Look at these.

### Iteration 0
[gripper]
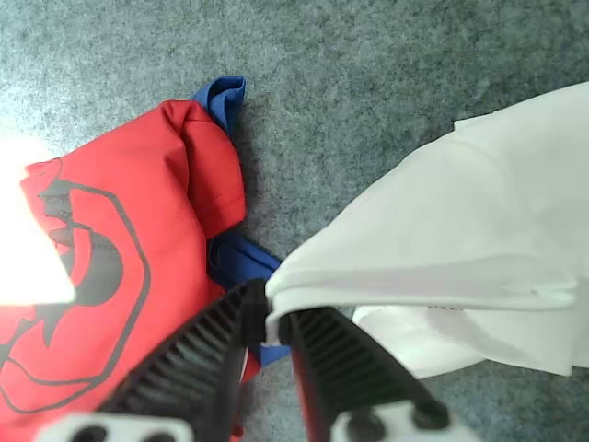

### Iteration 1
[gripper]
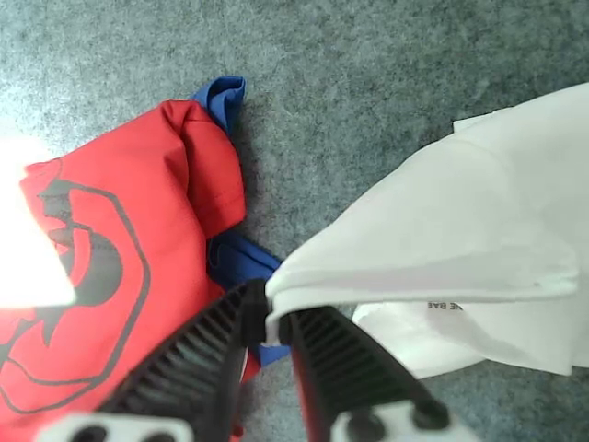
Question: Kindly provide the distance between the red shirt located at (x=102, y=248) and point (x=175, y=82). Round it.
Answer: 10 cm.

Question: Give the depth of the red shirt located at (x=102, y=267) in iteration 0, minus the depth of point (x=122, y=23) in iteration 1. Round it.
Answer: -4 cm.

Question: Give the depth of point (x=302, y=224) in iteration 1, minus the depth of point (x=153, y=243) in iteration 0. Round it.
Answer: 3 cm.

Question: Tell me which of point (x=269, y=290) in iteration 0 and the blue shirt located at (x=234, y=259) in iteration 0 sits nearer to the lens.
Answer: Point (x=269, y=290) in iteration 0.

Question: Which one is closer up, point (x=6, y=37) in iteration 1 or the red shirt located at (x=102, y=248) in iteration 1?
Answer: The red shirt located at (x=102, y=248) in iteration 1.

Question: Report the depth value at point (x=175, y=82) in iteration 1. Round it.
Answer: 24 cm.

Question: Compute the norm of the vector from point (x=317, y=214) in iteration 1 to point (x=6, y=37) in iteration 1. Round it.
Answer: 23 cm.

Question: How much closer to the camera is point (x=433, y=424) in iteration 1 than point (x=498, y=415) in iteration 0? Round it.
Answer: 14 cm.

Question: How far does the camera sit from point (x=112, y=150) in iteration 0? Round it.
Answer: 21 cm.

